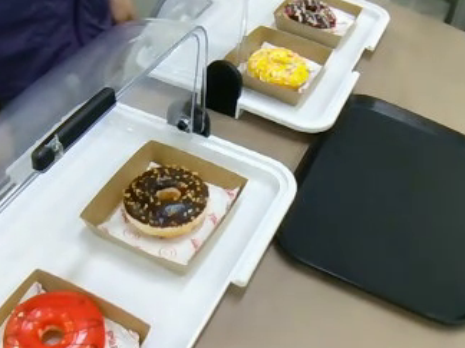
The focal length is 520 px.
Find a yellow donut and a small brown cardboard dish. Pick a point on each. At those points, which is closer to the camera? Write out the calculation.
Yellow donut: at (274, 65), depth: about 72.9 cm
Small brown cardboard dish: at (50, 282), depth: about 48.2 cm
Comparison: 48.2 < 72.9
Closer: small brown cardboard dish
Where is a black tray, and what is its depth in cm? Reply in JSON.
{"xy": [392, 215], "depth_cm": 60.7}
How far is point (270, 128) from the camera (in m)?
0.69
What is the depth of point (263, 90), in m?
0.72
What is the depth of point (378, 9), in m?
0.91
